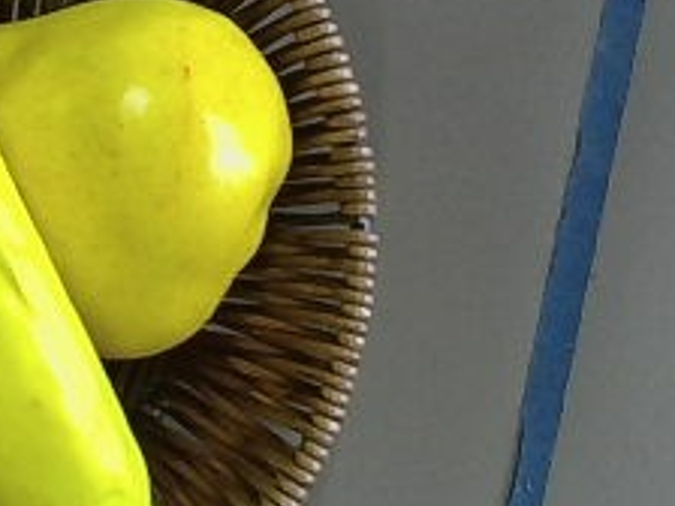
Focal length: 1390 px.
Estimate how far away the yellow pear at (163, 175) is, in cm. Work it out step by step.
Real size ≈ 6.8 cm
Opposite edges: (94, 1), (216, 306)
Size in the image = √((216 − 94)² + (306 − 1)²) = 328 px
Distance from the camera = focal length × real size ÷ size in the image = 1390 × 6.8 ÷ 328 = 28.8 cm
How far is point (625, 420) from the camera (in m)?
0.346
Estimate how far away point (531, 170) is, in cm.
34.6
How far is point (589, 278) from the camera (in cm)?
34.6
